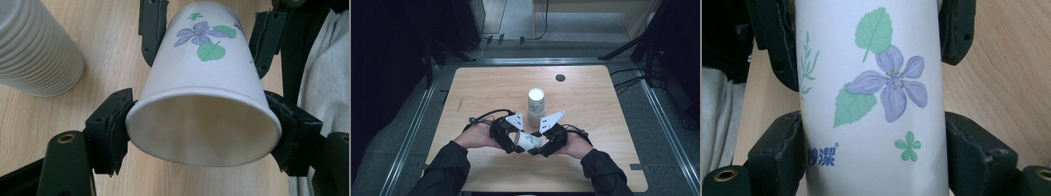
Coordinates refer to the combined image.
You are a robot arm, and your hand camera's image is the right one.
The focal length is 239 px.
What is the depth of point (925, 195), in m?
0.070
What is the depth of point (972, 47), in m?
0.238
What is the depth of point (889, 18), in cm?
6.8
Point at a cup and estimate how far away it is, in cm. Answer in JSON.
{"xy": [872, 121], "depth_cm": 6.8}
